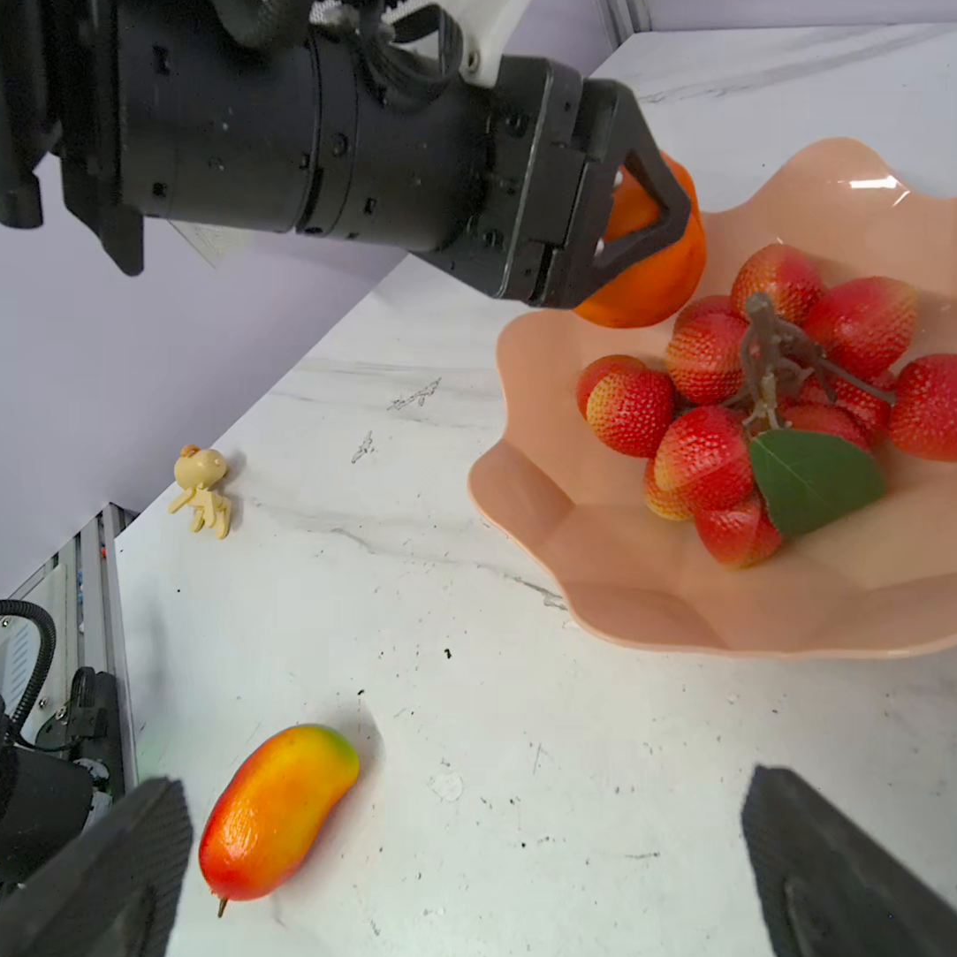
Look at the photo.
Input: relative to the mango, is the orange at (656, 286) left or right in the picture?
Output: Right.
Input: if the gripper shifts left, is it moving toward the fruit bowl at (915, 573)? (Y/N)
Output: N.
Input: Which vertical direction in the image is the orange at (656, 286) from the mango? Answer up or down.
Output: Up.
